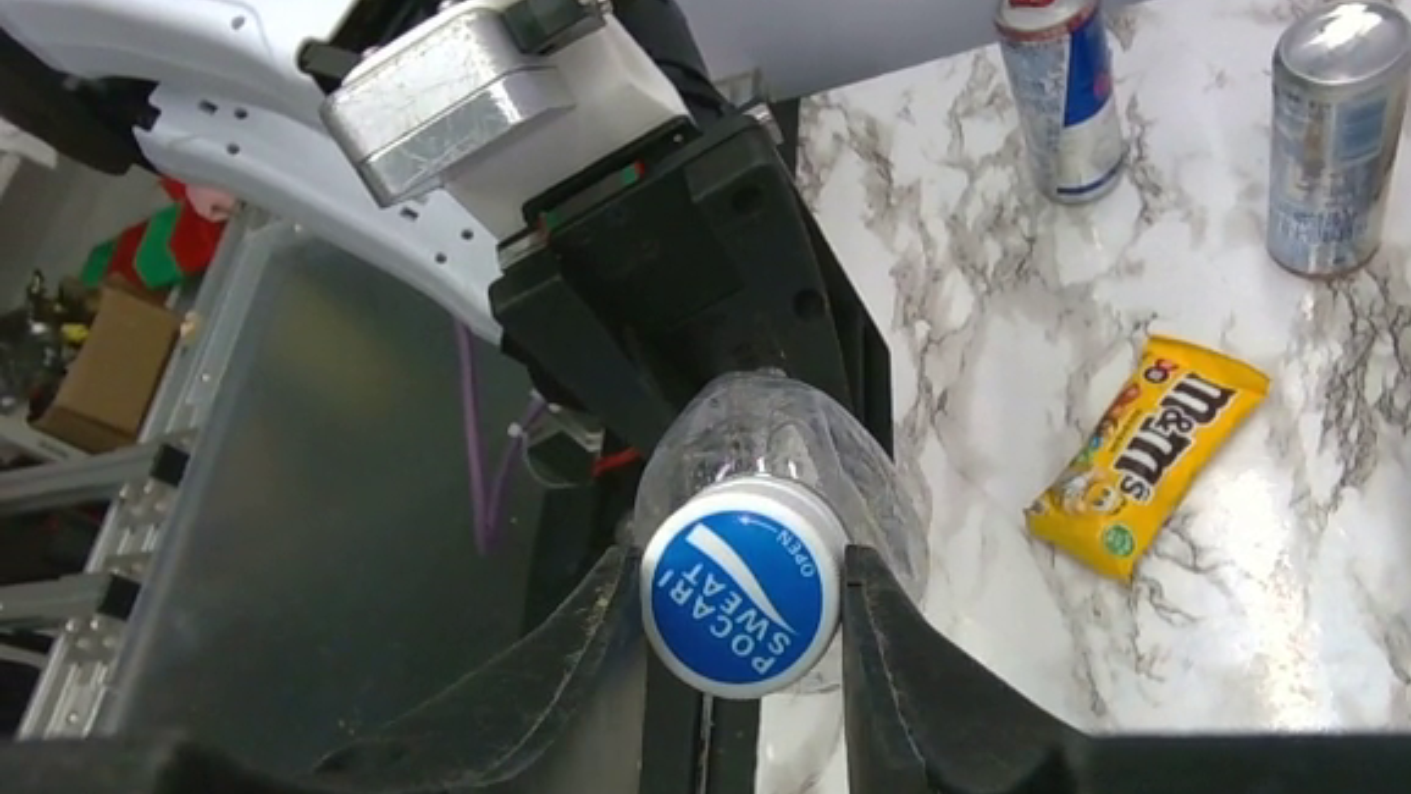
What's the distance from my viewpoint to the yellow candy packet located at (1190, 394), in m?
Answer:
0.472 m.
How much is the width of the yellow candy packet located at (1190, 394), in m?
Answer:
0.051 m.
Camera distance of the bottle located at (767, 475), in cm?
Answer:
15.0 cm.
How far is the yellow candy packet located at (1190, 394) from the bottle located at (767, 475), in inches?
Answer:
15.0 in.
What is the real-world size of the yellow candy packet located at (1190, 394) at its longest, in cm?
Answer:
12.9 cm.
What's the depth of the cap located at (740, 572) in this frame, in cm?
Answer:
13.3 cm.
